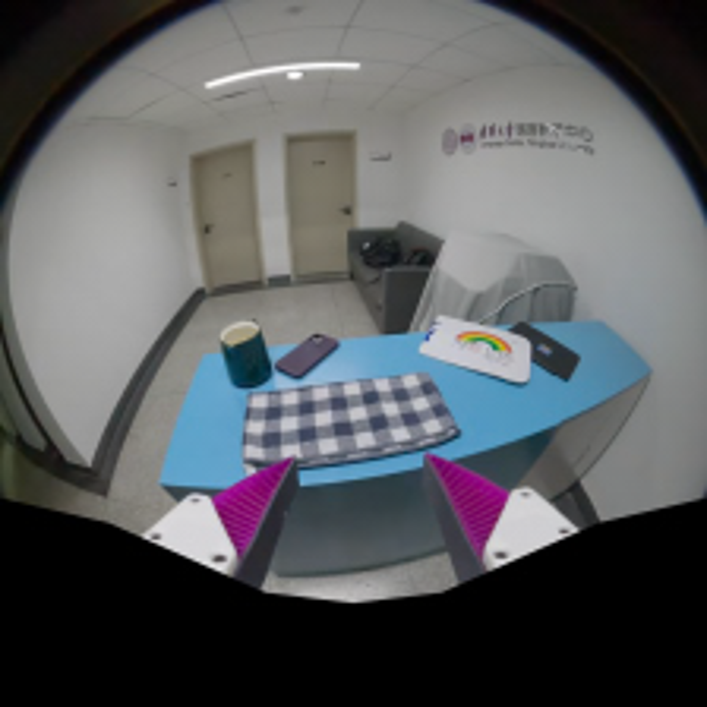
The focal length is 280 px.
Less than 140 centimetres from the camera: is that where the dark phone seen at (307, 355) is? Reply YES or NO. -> YES
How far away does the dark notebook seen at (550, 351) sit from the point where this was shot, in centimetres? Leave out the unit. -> 65.6
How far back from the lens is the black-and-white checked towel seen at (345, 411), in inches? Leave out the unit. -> 19.6
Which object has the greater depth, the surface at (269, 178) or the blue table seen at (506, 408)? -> surface at (269, 178)
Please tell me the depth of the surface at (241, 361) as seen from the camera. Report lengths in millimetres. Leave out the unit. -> 533
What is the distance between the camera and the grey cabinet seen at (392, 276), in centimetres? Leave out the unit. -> 189.5
